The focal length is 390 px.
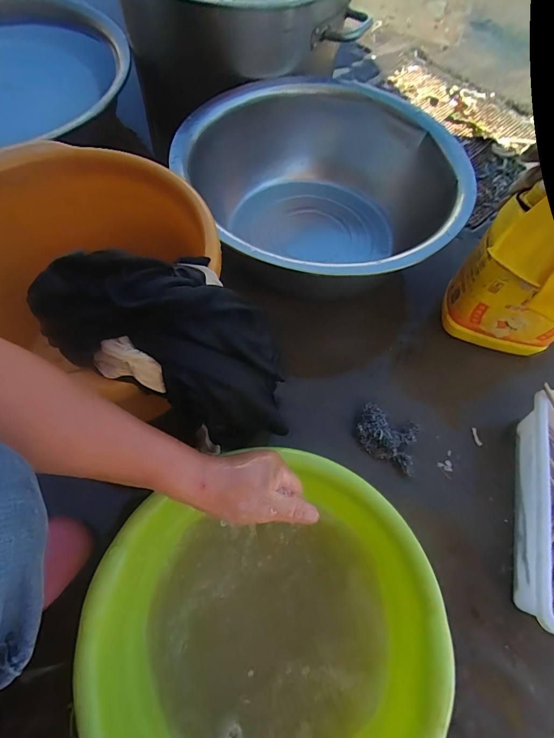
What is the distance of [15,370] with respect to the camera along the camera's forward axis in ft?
0.889

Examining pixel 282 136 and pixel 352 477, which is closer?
pixel 352 477

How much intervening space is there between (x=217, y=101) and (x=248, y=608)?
859 millimetres

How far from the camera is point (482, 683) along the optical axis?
1.610ft

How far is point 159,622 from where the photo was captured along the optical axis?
45.1 cm

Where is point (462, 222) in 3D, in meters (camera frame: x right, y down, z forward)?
(0.300, -0.238, 0.624)

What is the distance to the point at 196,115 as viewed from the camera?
2.430 ft

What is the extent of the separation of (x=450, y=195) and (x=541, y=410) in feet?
1.436

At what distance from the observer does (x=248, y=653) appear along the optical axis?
1.489 ft

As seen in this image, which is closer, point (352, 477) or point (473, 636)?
point (352, 477)

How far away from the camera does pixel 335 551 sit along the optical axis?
1.586ft

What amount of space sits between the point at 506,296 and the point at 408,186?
13.79 inches

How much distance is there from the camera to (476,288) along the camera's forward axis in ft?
2.031

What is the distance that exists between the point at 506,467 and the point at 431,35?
1.472m

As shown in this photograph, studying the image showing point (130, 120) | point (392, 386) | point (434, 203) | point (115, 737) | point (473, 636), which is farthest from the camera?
point (130, 120)

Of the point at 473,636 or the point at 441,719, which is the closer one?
the point at 441,719

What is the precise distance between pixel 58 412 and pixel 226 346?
0.151 meters

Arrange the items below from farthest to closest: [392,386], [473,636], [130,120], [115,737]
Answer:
[130,120] > [392,386] > [473,636] > [115,737]

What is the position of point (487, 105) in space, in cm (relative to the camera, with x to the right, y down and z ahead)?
(61.6, -77.6, 113.1)

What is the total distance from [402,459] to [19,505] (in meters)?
0.522

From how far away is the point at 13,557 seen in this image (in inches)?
7.60

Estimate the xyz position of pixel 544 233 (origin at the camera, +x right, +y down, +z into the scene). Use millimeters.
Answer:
(340, -172, 490)

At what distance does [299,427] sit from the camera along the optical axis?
62.9cm
